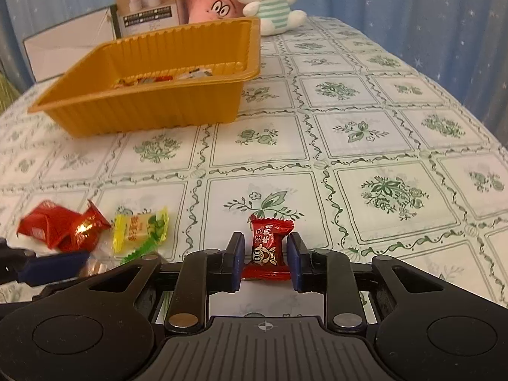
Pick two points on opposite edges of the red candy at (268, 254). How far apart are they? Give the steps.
True span ≈ 3.4 cm
Edge pixels: (265, 280), (273, 218)
Apparent span = √((273 − 265)² + (280 − 218)²) = 63 px
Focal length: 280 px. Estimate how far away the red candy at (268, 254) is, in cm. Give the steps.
Distance = focal length × true span / apparent span = 280 × 3.4 / 63 = 15.1 cm
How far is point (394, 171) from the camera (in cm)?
21.7
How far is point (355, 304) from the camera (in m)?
0.06
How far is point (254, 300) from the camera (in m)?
0.15
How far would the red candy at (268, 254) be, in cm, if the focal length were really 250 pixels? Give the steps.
Distance = focal length × true span / apparent span = 250 × 3.4 / 63 = 13.5 cm
